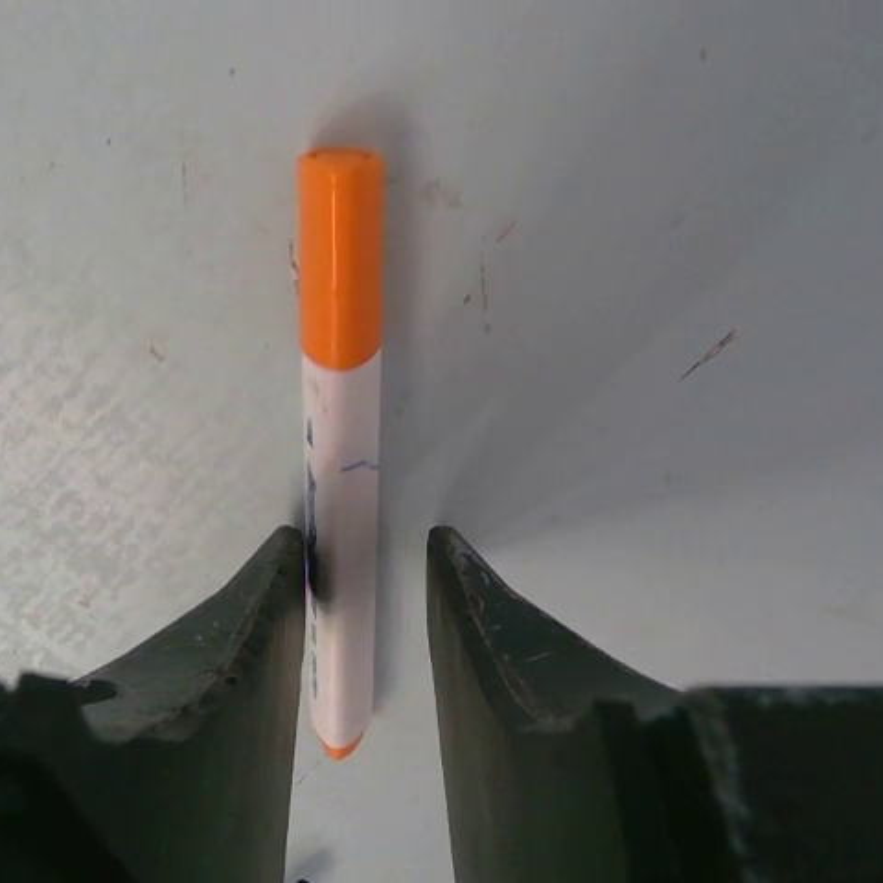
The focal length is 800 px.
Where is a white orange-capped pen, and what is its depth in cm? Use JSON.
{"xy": [341, 175], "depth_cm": 10.7}
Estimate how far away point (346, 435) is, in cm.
12.9
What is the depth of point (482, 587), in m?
0.106
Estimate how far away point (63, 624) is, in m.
0.165
